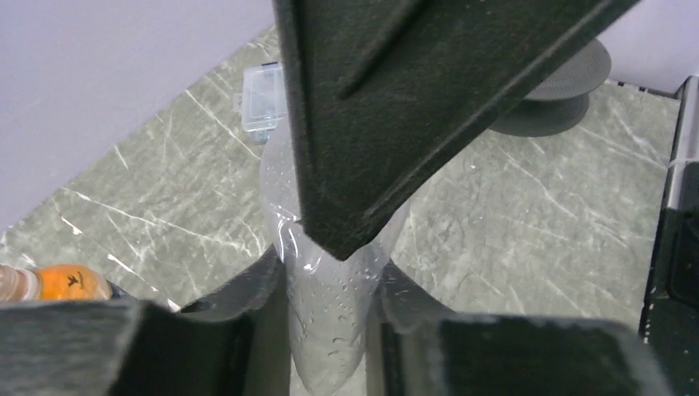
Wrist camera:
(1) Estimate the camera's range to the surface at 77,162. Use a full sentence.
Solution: From the viewpoint of this photo, the surface at 77,162 is 51.7 cm away.
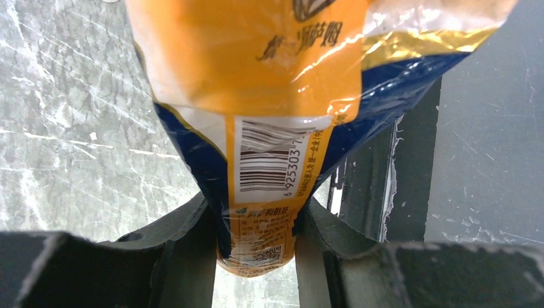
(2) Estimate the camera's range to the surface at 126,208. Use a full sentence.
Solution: From the viewpoint of this photo, the surface at 126,208 is 28.2 cm away.
